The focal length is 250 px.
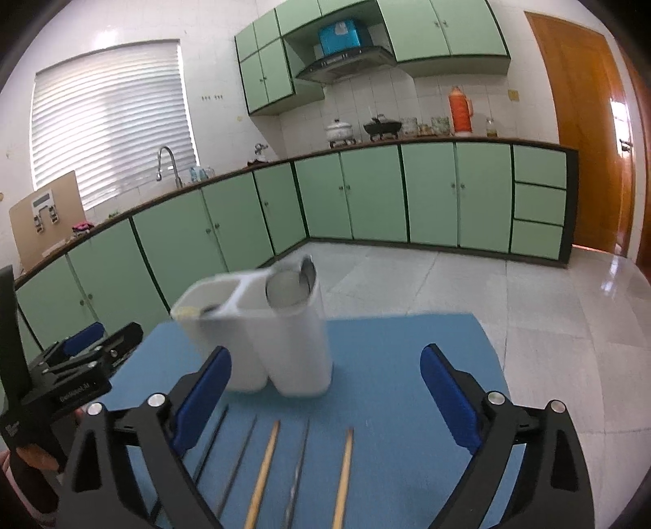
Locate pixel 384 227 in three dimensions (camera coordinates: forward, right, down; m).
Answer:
(1.789, 0.431, -0.363)

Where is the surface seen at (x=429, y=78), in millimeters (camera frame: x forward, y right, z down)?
(1408, 831, -1599)

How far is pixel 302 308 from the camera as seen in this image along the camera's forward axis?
192mm

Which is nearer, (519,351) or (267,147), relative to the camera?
(519,351)

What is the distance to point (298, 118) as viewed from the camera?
2.270m

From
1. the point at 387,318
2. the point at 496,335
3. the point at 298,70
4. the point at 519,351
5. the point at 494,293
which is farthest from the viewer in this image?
the point at 298,70

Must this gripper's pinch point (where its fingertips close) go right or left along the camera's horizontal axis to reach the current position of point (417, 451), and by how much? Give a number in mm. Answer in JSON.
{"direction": "right", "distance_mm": 80}

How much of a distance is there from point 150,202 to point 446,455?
1547 millimetres

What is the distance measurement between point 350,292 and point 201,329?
1.210 metres

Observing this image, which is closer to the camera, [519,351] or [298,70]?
[519,351]

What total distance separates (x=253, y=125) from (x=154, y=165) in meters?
1.129

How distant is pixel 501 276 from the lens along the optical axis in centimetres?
120.2

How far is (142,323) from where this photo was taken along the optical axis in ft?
3.764

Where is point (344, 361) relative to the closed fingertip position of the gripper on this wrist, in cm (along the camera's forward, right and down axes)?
(16.3, 2.2, 6.6)

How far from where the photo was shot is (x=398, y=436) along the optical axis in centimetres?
19.0

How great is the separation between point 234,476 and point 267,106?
253.6 cm

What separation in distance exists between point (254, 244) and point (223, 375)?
1.757 meters

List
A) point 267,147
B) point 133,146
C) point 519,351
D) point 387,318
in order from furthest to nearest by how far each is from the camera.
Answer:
point 267,147 > point 133,146 > point 519,351 > point 387,318

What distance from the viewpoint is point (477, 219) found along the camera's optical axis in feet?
4.387

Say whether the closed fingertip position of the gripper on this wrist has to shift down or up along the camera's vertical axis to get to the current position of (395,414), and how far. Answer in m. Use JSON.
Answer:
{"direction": "down", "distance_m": 0.099}

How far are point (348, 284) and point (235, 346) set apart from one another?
127.6cm

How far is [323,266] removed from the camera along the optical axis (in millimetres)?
1757

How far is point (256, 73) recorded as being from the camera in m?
1.735

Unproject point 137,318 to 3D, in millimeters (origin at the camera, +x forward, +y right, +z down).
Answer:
(1122, -1083, 241)

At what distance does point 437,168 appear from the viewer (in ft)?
4.391

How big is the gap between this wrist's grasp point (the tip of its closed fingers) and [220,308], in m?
0.126

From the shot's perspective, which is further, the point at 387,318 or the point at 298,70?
the point at 298,70
